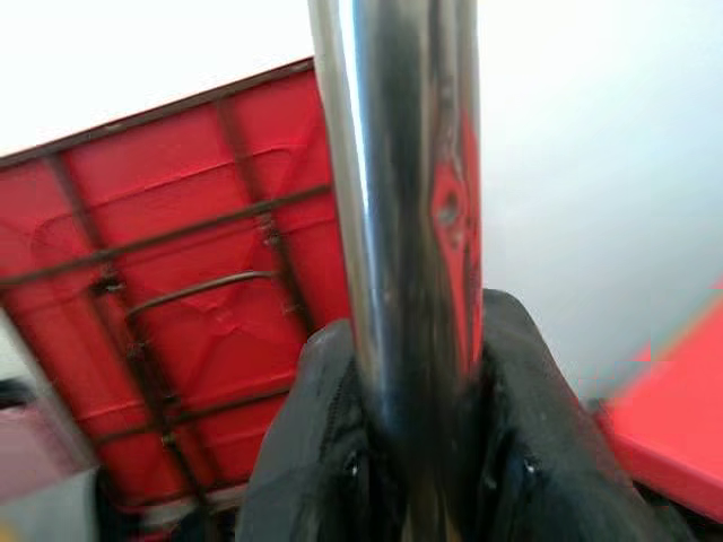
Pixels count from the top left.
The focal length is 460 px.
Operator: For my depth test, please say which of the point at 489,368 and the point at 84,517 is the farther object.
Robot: the point at 84,517
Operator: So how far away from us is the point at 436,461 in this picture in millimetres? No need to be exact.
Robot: roughly 63 mm
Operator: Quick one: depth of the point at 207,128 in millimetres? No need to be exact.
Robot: roughly 848 mm
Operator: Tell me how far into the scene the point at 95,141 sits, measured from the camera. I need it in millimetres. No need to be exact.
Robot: roughly 854 mm
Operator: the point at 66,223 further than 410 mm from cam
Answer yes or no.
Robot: yes
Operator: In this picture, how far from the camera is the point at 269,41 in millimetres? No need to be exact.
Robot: roughly 817 mm
